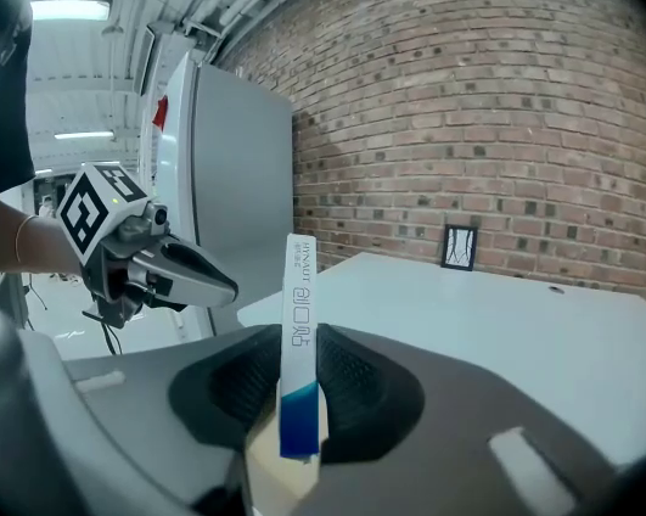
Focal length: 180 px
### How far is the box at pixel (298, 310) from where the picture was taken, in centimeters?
11.9 cm

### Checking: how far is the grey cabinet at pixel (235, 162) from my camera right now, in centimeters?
59.3 cm

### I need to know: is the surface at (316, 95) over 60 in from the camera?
no

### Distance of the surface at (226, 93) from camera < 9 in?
no

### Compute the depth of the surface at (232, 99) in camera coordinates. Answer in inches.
19.7 in

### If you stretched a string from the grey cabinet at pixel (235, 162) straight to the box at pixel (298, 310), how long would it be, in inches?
27.3 in

